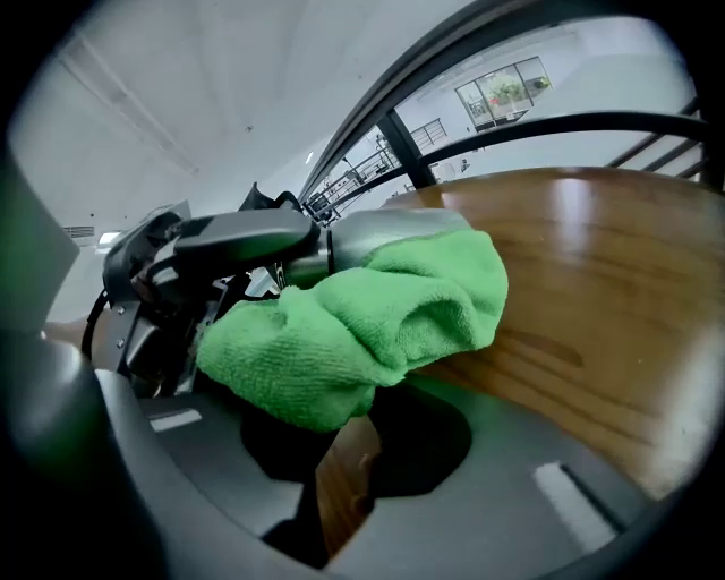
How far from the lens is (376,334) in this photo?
0.067 metres

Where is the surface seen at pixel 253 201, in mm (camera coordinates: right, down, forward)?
(-564, -427, 735)

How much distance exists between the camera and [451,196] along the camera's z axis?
0.266 metres

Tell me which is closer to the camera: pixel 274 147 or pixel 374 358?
pixel 374 358

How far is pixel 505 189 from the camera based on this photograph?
18.3 cm

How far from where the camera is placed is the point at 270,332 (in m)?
0.064

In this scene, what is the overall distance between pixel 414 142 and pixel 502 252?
0.452 meters

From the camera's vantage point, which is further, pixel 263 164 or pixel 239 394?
pixel 263 164

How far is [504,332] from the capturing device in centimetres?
9.3

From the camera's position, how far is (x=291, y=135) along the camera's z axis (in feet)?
10.010

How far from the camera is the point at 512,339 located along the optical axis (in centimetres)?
8.7

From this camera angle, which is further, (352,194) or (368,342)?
(352,194)

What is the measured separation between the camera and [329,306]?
2.96 inches

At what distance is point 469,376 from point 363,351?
7.7cm

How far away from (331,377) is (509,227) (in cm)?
21.1

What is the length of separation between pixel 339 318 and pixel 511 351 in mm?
106

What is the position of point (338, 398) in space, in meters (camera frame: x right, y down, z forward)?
(-0.011, 0.048, 0.064)

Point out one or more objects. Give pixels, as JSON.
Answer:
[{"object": "container", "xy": [380, 231]}, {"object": "cloth", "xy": [364, 313]}]
